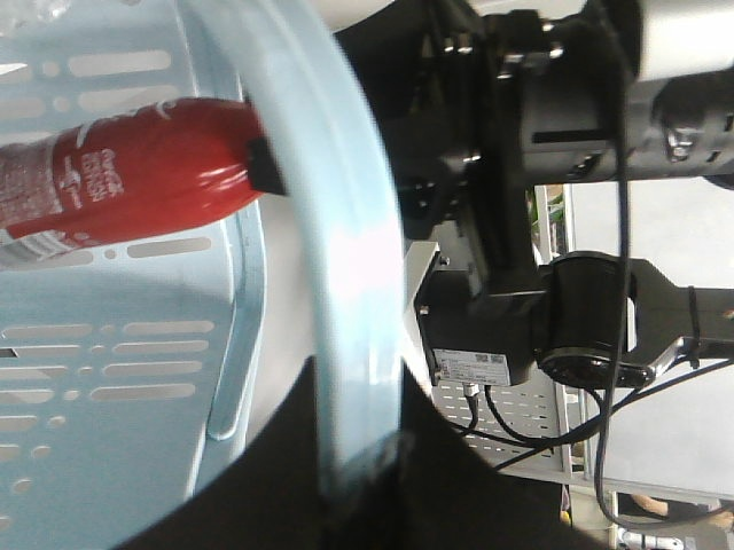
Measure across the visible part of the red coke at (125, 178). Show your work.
Real size ≈ 4.3 cm
Endpoints: (112, 117), (139, 240)
Apparent size = sqrt((139 - 112)^2 + (240 - 117)^2) = 126 px
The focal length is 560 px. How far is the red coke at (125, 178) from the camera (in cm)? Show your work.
Distance = focal length * real size / apparent size = 560 * 4.3 / 126 = 19.1 cm
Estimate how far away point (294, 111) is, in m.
0.08
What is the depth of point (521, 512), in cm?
6.5
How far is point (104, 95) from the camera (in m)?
0.26
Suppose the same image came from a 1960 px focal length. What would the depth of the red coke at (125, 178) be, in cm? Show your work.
Distance = focal length * real size / apparent size = 1960 * 4.3 / 126 = 66.9 cm
